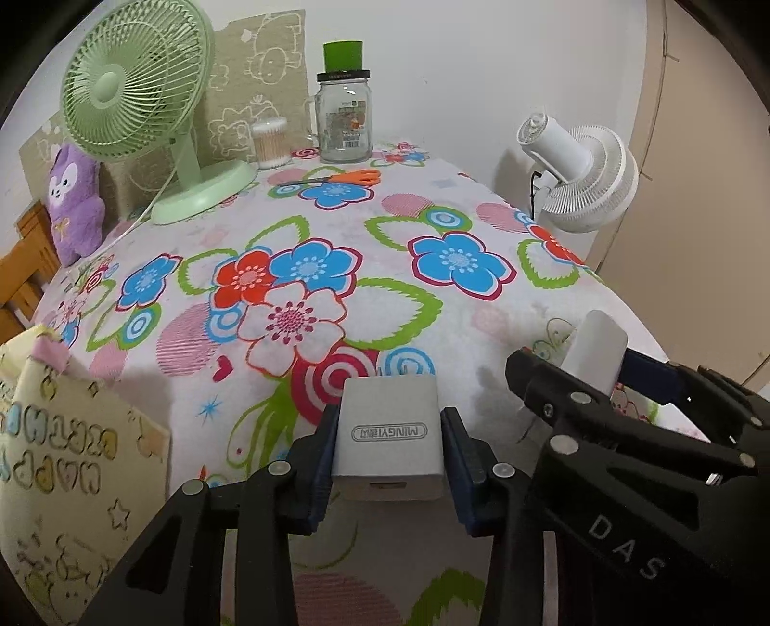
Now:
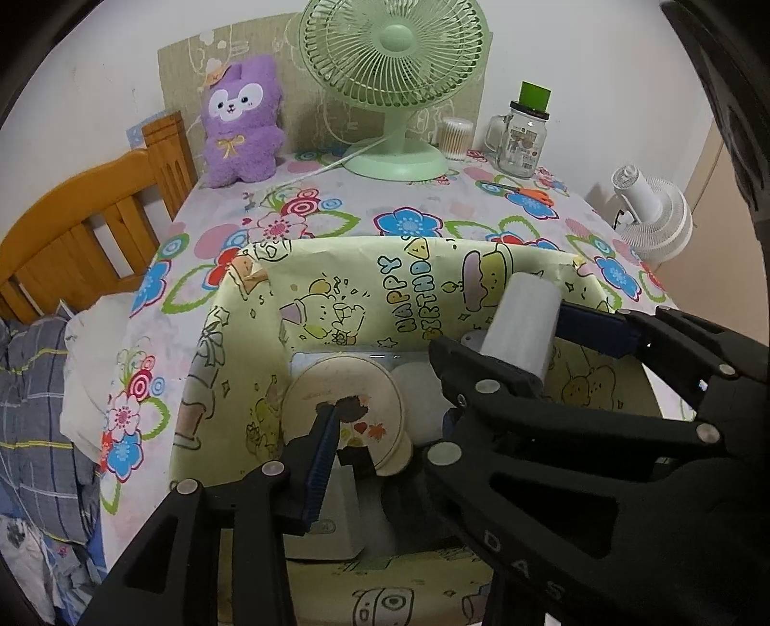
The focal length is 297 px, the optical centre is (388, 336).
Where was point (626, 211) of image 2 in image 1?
[544, 171]
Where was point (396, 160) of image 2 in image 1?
[182, 196]
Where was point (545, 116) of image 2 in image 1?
[364, 73]
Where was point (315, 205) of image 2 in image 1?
[102, 276]
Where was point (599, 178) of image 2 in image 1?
[508, 142]
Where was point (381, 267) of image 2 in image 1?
out of view
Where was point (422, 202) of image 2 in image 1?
[179, 241]
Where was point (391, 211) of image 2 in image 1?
[144, 265]
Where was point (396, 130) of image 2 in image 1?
[183, 162]
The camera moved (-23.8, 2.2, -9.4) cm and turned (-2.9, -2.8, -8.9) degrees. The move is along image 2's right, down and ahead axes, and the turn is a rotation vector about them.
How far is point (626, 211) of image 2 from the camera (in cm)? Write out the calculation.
Same point in image 1: (544, 171)
Lens distortion: too large to triangulate
Estimated depth ≈ 55.0 cm
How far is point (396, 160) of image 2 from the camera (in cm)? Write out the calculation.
Same point in image 1: (182, 196)
Lens distortion: too large to triangulate
Estimated depth ≈ 38.5 cm
